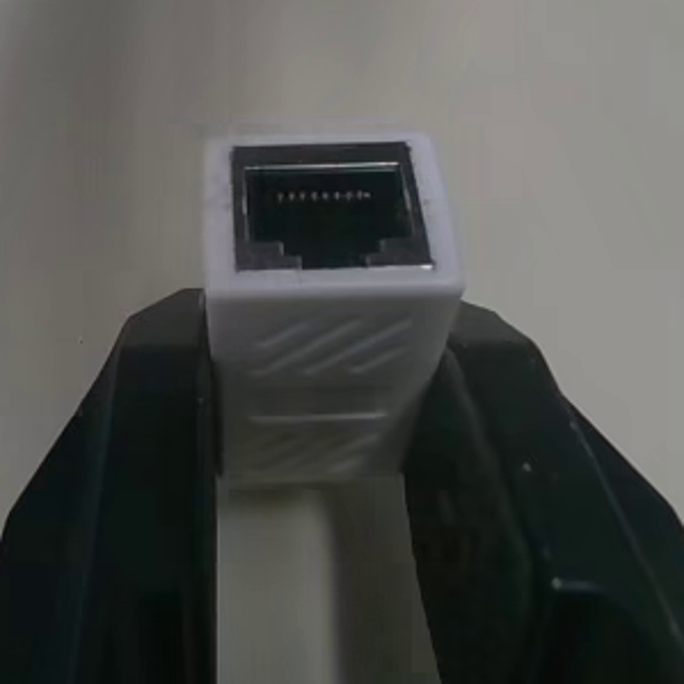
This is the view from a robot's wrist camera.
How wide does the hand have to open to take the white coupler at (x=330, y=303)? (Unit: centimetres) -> 2.1
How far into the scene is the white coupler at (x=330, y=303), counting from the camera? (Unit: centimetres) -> 7.3
